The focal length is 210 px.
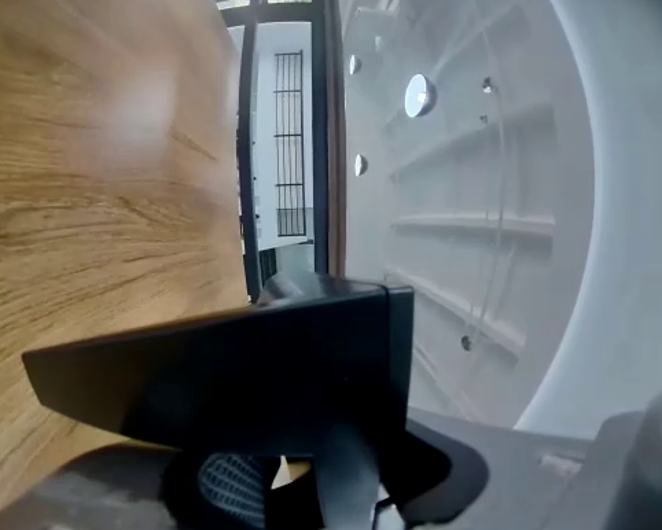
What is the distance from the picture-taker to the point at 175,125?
0.167m

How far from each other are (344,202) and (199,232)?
343mm

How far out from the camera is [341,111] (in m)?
0.453

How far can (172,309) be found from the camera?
165 millimetres

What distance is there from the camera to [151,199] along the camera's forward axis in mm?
142

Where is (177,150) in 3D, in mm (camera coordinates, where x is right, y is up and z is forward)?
(-156, 127, 177)

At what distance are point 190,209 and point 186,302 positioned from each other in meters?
0.108

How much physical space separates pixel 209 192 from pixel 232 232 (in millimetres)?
108

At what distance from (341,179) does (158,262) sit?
1.389 feet

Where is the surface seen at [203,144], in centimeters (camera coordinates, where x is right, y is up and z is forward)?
(-16.5, 16.7, 23.8)

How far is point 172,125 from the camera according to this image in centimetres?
16.2

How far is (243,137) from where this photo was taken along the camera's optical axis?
0.437 metres

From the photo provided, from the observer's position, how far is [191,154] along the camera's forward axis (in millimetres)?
207

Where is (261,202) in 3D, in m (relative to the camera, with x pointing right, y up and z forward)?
(-1.781, 1.670, 5.246)

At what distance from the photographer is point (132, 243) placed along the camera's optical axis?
119 mm

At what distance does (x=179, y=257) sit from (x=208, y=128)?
0.197 m

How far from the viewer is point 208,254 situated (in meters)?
0.255
